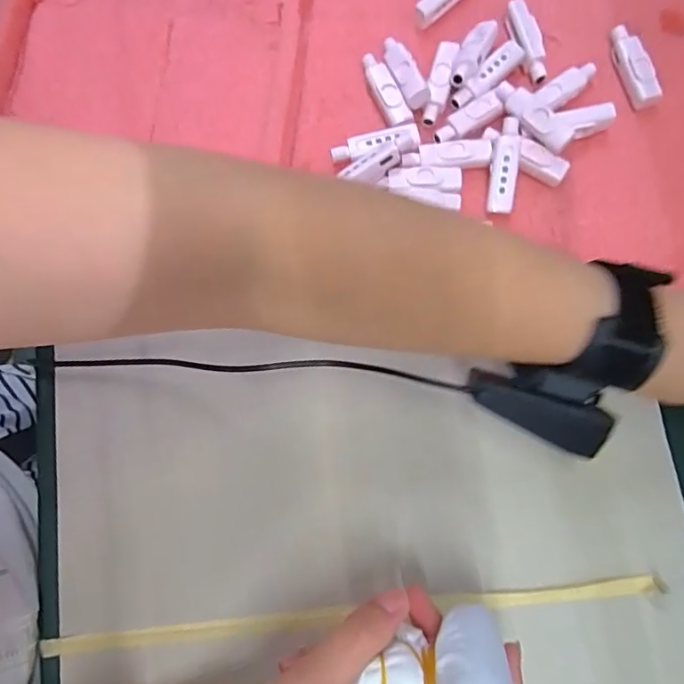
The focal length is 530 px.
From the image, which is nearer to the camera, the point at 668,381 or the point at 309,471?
the point at 668,381

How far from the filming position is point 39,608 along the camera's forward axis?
0.29m

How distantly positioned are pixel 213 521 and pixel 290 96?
0.902ft

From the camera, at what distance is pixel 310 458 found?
32.4 centimetres

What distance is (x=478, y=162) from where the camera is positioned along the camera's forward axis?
343 mm

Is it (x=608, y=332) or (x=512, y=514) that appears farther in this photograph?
(x=512, y=514)

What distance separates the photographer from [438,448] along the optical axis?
1.054ft

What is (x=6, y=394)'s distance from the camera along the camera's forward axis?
1.378 ft

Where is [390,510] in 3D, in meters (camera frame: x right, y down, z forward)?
(0.029, 0.101, 0.316)

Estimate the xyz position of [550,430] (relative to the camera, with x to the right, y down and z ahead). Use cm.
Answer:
(10.7, 4.6, 27.6)

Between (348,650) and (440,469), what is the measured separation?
0.12m

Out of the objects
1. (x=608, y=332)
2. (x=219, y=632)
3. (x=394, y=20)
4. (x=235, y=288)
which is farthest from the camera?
(x=394, y=20)

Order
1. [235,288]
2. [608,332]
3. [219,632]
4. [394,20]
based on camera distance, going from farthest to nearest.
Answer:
[394,20], [219,632], [608,332], [235,288]

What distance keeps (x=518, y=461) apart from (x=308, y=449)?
12.6 centimetres

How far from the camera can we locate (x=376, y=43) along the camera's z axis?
37.5 centimetres

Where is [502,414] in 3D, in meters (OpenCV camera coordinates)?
(0.083, 0.038, 0.277)

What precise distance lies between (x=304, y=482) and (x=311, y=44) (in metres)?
0.30

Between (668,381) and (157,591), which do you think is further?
(157,591)

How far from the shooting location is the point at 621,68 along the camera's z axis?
0.35m

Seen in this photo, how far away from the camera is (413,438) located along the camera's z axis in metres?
0.32

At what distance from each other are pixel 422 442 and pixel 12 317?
23.1 centimetres

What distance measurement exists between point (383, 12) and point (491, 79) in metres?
0.09

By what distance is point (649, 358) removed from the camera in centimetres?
23.2
